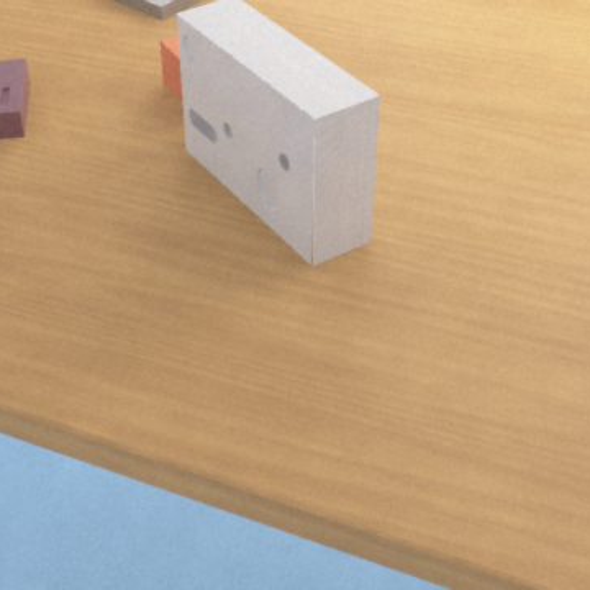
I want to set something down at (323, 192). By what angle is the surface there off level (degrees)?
90 deg

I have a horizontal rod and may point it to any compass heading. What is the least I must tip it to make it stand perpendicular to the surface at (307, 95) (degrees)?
90 deg

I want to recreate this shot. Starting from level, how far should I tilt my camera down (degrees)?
41 deg

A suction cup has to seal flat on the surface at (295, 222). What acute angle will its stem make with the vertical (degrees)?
90 deg

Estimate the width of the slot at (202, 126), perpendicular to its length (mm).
15 mm

